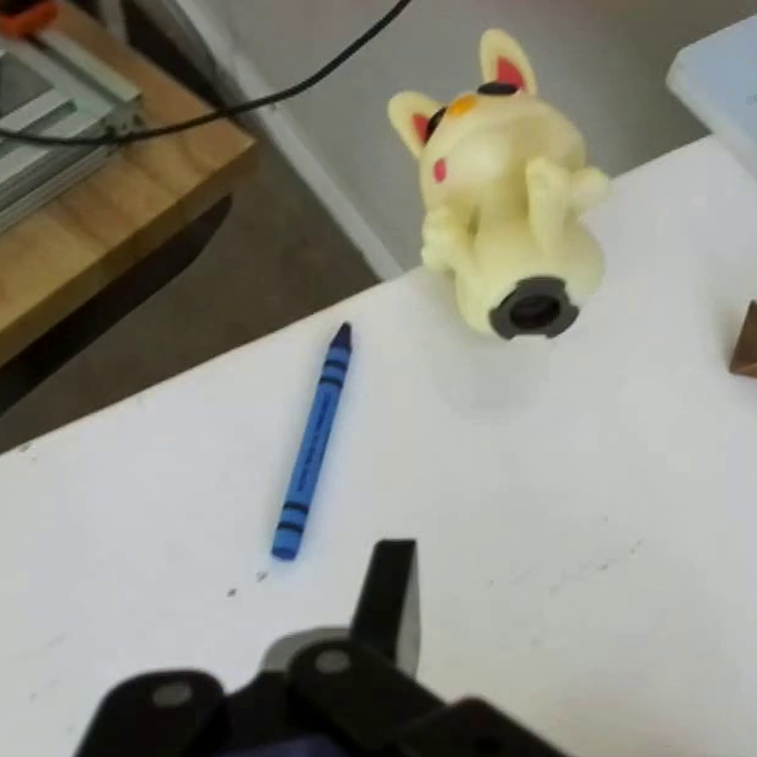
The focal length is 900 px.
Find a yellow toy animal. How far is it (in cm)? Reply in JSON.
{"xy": [509, 182], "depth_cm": 28.5}
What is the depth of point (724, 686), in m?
0.284
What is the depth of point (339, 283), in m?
1.536
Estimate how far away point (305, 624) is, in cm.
25.8
